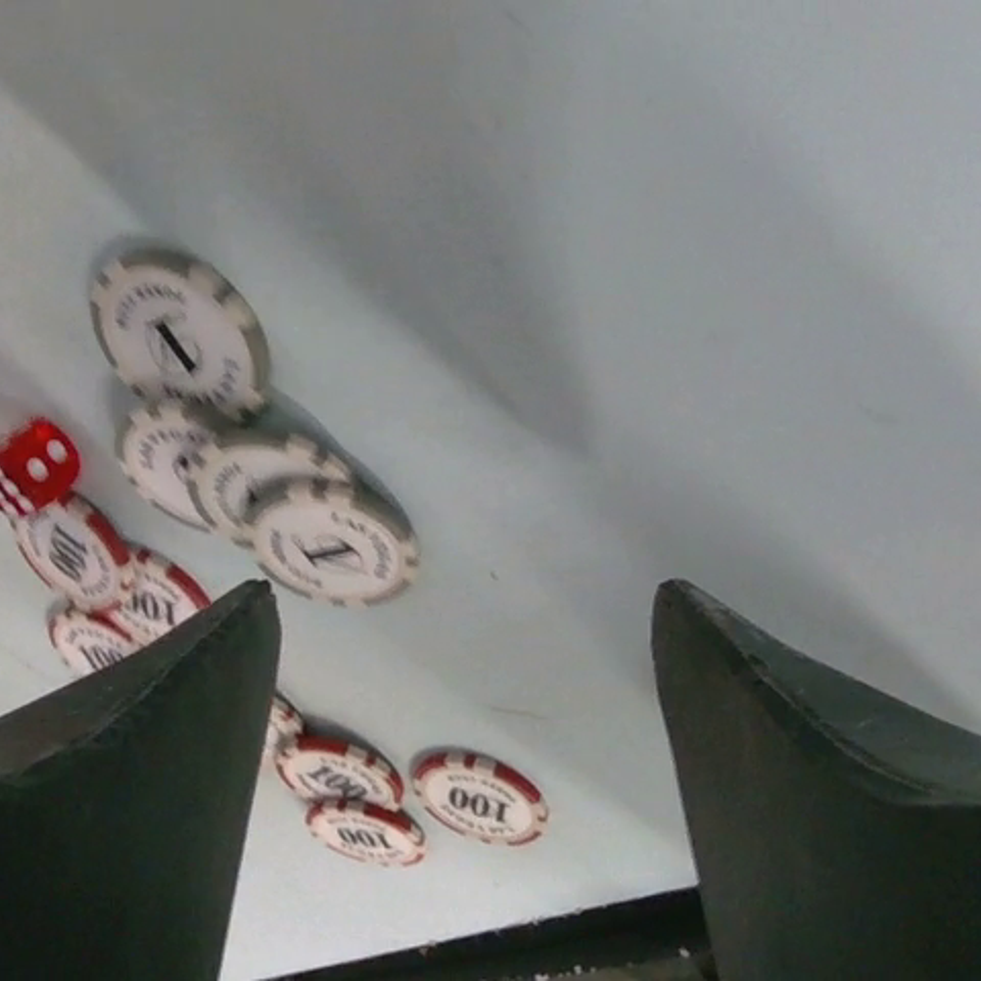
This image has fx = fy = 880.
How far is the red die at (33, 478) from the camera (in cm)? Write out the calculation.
Physical span ≈ 1.8 cm
Edge pixels: (8, 436), (49, 504)
Apparent span = sqrt((49 - 8)^2 + (504 - 436)^2) = 79 px
Distance = focal length * physical span / apparent span = 880 * 1.8 / 79 = 20.1 cm
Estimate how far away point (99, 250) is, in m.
0.17
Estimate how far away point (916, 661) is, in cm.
17.2
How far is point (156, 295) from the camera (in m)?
0.17
